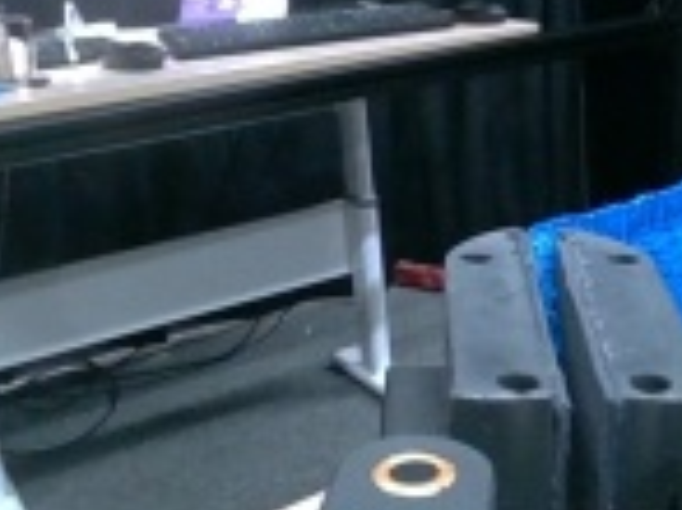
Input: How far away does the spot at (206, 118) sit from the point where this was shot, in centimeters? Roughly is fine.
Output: 116 centimeters.
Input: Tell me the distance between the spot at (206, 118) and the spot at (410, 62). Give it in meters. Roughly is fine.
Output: 0.28 meters.
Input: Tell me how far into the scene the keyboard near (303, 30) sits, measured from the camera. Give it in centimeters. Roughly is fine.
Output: 148 centimeters.
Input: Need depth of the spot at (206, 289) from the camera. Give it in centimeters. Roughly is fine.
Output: 183 centimeters.
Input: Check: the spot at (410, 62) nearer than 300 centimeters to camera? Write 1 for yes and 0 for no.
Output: 1
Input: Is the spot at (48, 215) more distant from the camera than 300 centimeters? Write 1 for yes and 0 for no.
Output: 0
